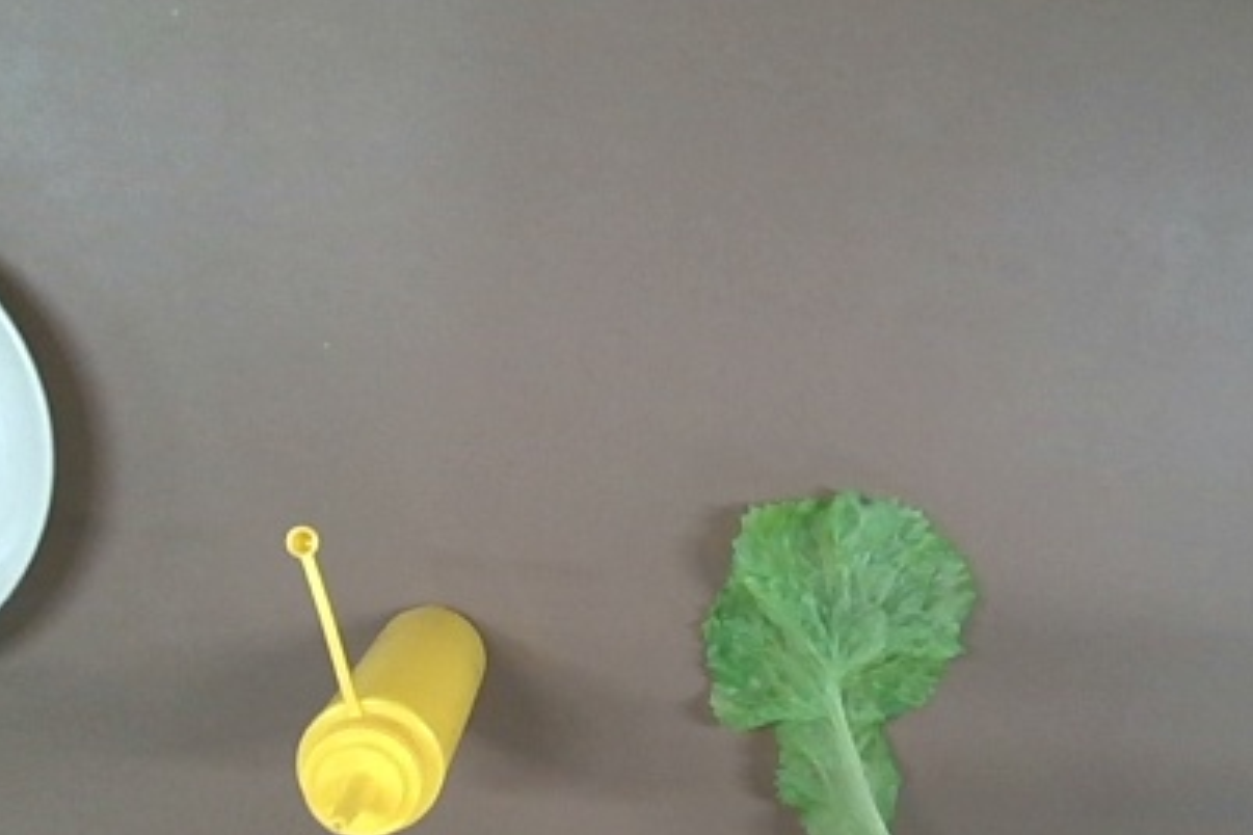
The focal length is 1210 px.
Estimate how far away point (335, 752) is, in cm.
37.9
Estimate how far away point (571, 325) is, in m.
0.51
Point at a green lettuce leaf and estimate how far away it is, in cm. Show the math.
Position in the image: (836, 624)
Opposite edges: (795, 809), (865, 496)
Size in the image = sqrt((865 - 795)^2 + (809 - 496)^2) = 321 px
True size ≈ 14.0 cm
Distance = focal length * true size / size in the image = 1210 * 14.0 / 321 = 52.8 cm
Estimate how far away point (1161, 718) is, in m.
0.55
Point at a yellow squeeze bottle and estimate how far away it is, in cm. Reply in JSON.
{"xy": [378, 749], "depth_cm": 38.0}
